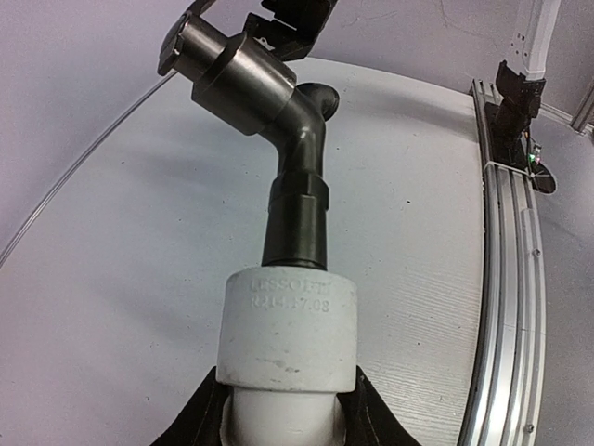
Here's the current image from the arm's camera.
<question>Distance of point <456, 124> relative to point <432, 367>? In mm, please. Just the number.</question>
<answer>461</answer>
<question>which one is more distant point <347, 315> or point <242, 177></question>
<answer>point <242, 177></answer>
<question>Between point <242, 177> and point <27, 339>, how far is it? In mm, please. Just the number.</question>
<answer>405</answer>
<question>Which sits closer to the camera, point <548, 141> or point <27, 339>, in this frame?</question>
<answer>point <27, 339></answer>
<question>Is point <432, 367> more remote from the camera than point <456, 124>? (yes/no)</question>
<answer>no</answer>
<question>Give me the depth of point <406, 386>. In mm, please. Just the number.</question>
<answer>288</answer>
